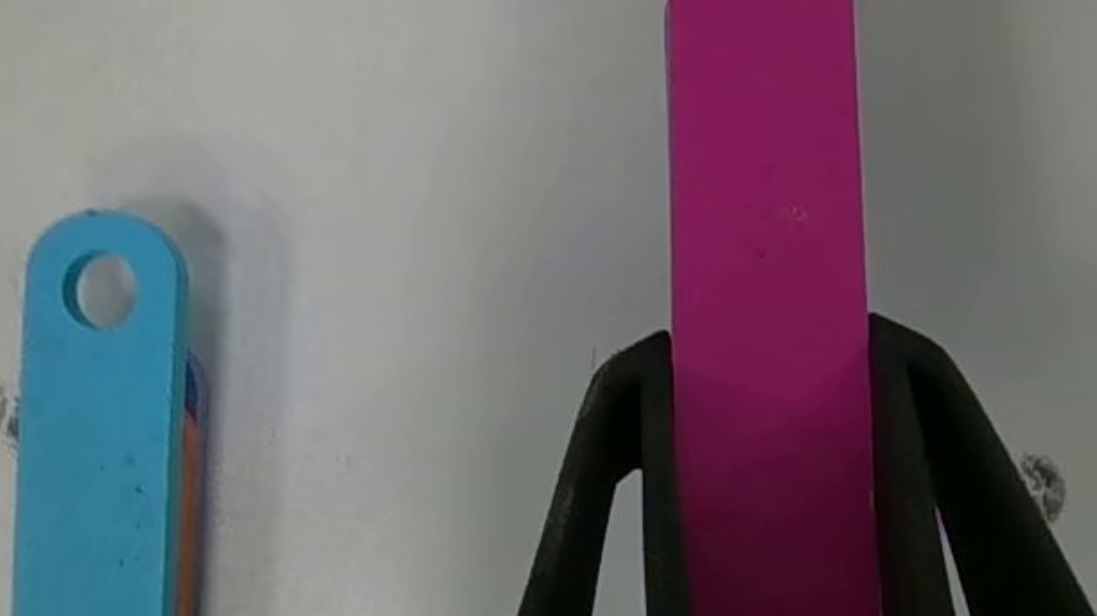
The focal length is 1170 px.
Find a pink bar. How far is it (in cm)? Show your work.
Position in the image: (767, 299)
Edges: (674, 384), (871, 374)
Size in pixels = sqrt((871 - 674)^2 + (384 - 374)^2) = 197 px
True size: about 2.1 cm
Depth = focal length * true size / size in pixels = 1170 * 2.1 / 197 = 12.5 cm
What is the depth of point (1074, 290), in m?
0.15
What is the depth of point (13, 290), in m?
0.16
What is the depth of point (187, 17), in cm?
15.5
